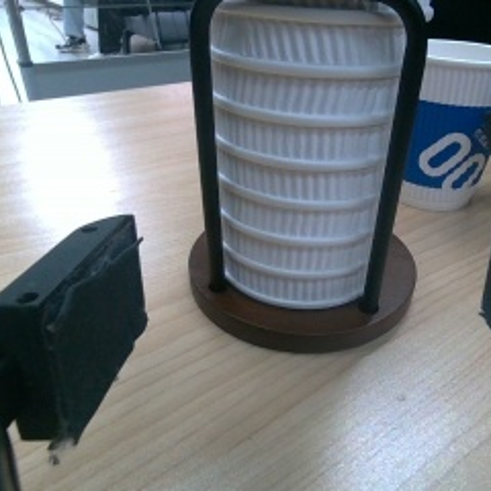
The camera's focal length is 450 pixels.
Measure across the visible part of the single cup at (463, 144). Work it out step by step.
Real span: about 10.8 cm
Edge pixels: (451, 210), (482, 43)
Apparent span = sqrt((482 - 451)^2 + (210 - 43)^2) = 170 px
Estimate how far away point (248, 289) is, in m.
0.185
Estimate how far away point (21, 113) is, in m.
0.413
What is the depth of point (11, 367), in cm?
7.0
